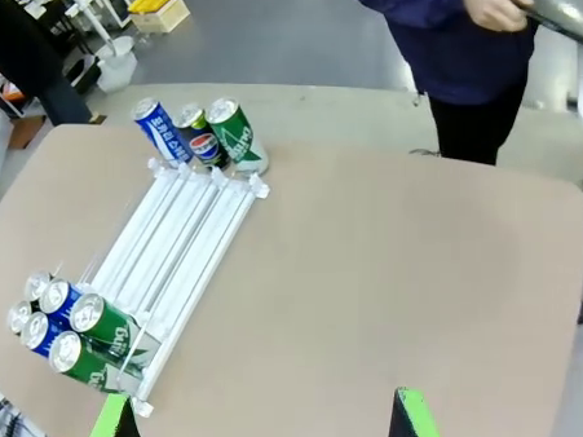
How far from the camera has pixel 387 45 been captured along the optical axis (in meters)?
2.253

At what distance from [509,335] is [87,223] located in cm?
73.1

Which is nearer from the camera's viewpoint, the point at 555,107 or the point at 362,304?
the point at 362,304

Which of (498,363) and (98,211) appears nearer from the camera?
(498,363)

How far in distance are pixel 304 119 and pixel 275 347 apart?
1.672 meters

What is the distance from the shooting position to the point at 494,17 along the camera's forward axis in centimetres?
58.4

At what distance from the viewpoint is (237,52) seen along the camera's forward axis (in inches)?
104.22

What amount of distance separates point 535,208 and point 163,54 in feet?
9.455

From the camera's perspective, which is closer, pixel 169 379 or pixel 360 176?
pixel 169 379

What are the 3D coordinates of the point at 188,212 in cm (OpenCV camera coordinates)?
(-16.5, -1.0, 73.8)

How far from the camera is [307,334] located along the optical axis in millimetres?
563

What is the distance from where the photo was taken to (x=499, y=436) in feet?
1.394

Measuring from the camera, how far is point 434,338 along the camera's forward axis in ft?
1.675

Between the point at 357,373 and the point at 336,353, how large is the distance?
1.42 inches

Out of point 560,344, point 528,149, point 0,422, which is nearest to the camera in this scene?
point 560,344

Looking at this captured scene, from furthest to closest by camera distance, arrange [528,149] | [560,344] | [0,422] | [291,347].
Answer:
[528,149]
[0,422]
[291,347]
[560,344]

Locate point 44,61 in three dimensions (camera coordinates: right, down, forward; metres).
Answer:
(-1.289, -0.855, 2.144)

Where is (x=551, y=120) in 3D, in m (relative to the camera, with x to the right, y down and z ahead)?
(1.072, -0.419, 1.705)

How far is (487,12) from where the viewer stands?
1.916 ft

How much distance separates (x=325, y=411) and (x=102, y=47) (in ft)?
10.785

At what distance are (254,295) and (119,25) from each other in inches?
134.27

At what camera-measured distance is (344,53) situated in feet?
7.604

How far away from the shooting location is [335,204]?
0.659 metres
